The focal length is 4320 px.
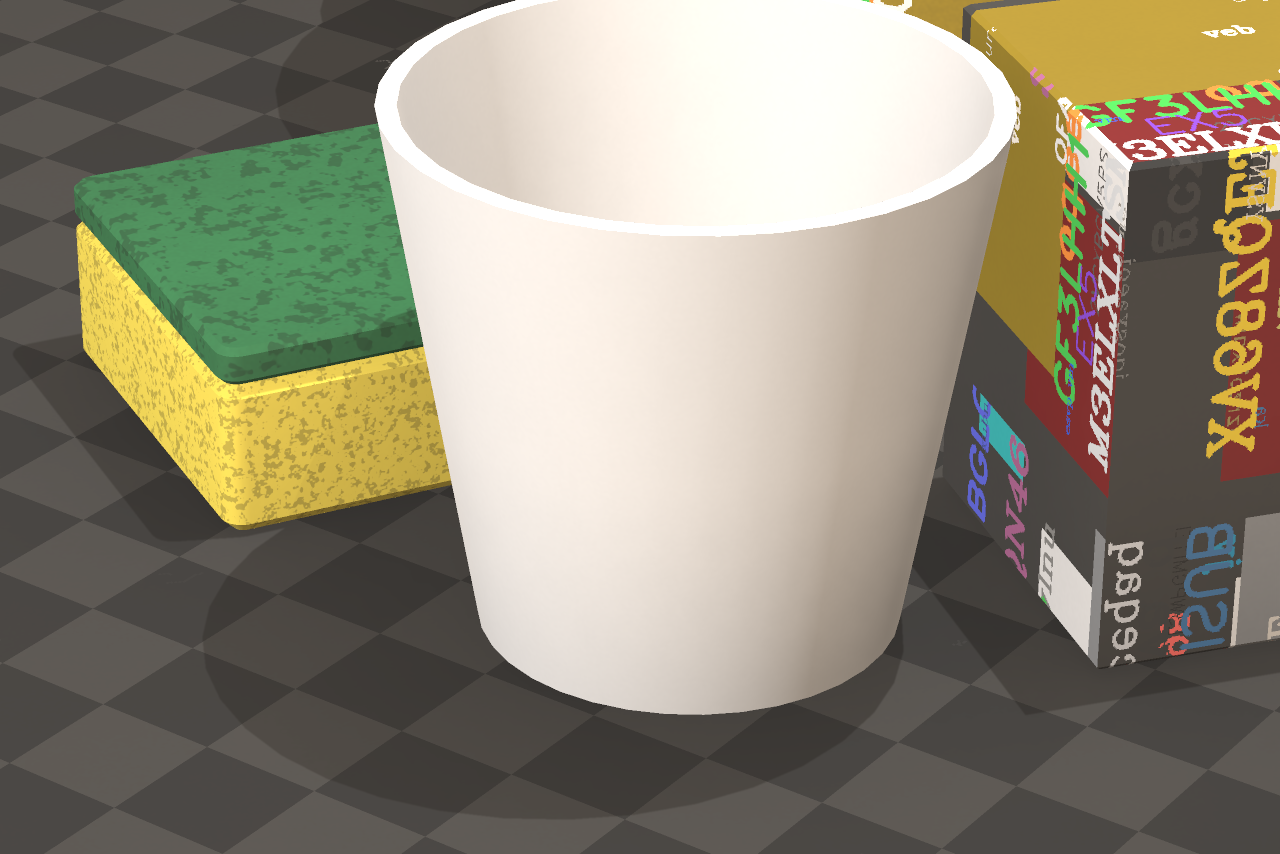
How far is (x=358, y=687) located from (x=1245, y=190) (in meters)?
0.141

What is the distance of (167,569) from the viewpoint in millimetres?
634

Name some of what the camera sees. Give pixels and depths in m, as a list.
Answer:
- cup [693,372]: 0.563 m

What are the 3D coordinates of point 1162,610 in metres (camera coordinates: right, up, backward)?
(0.073, -0.026, -0.606)

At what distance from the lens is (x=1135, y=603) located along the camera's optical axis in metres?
0.604

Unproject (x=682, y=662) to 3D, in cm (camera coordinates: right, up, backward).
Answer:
(0.6, -3.2, -59.3)

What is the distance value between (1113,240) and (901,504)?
0.156ft

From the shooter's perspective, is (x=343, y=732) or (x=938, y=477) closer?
(x=343, y=732)

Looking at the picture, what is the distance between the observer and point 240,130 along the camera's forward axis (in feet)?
2.542

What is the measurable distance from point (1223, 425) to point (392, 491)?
0.131m

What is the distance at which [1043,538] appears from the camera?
620mm

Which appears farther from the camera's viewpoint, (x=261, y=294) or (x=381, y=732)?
(x=261, y=294)

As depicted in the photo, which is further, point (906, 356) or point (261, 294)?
point (261, 294)

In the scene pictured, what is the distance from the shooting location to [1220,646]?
612 millimetres

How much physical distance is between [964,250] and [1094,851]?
0.082 metres

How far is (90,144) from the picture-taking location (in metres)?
0.769

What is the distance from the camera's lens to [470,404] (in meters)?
0.585

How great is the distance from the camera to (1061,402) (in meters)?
0.606
